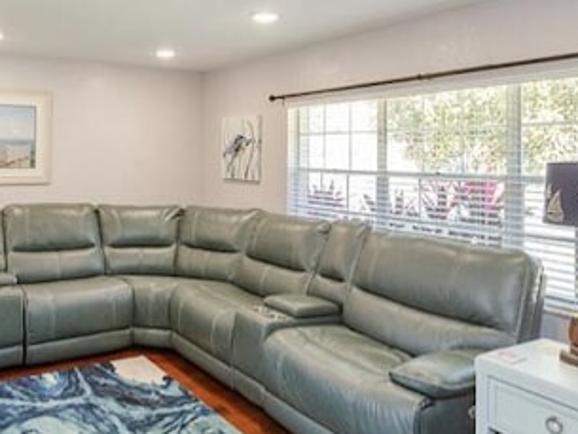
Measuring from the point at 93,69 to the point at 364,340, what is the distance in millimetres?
3340

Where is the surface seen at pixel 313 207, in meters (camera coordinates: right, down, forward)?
(0.16, -0.09, 4.42)

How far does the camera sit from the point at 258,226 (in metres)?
4.18

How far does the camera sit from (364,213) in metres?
4.01

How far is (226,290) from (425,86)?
1.92 meters

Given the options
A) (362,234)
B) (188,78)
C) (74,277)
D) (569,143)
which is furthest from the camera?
(188,78)

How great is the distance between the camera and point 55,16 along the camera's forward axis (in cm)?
307

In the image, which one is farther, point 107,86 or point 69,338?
point 107,86

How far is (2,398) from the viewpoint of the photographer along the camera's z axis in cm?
305

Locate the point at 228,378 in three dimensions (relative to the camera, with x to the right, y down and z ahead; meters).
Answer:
(-0.39, 0.95, 3.38)

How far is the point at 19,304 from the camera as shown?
3475mm

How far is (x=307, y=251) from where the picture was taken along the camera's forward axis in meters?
3.72

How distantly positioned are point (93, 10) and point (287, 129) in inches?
76.0

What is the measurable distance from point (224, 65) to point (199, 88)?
1.61ft

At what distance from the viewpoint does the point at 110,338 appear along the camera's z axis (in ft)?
12.8

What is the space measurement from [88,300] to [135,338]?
0.48 metres

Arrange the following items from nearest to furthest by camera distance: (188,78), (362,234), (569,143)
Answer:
(569,143)
(362,234)
(188,78)

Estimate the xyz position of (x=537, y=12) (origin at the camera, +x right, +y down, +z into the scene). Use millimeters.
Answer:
(1204, -1028, 2881)

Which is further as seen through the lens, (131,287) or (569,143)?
(131,287)

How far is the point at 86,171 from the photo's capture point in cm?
478

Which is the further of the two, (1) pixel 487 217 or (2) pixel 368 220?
(2) pixel 368 220

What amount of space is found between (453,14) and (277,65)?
164 cm

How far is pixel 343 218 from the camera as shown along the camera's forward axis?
163 inches
